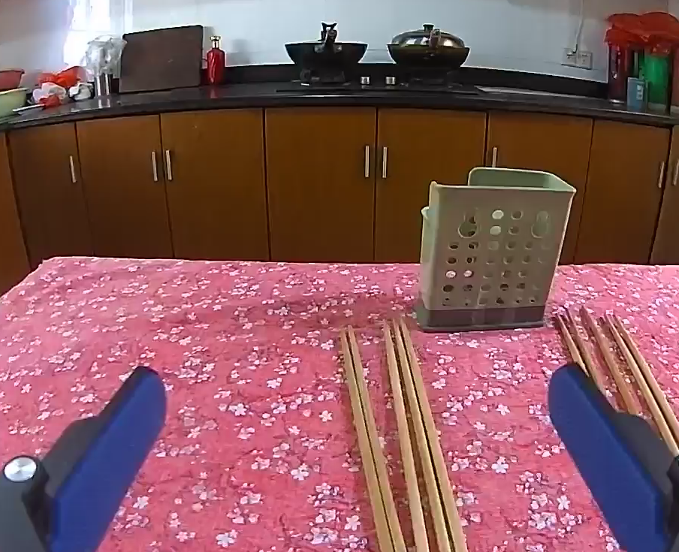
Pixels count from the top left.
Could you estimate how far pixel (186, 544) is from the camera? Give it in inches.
Depth: 8.8 in.
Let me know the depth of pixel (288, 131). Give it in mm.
It's roughly 1508 mm from the lens.
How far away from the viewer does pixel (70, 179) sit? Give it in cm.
Roughly 161.0 cm from the viewpoint.
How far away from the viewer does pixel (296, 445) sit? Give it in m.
It's roughly 0.302 m from the lens.
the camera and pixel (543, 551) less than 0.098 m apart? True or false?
False
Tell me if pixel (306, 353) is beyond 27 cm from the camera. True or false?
True
